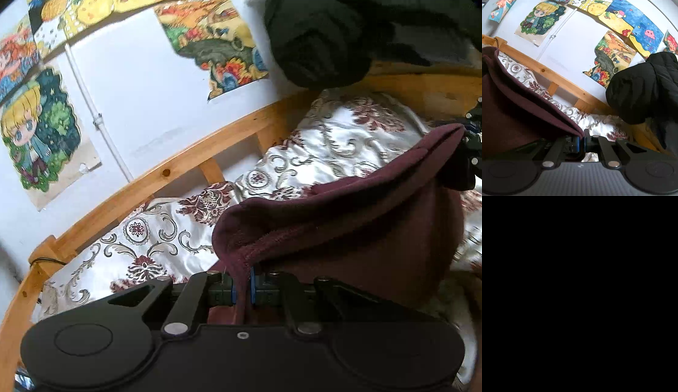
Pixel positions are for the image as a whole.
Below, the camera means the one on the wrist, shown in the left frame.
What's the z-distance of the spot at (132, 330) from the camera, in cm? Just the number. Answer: 5.3
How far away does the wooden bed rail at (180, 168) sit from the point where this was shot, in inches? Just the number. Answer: 22.5
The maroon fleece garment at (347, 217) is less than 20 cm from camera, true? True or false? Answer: True.
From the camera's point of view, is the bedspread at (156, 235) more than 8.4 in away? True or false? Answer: True.
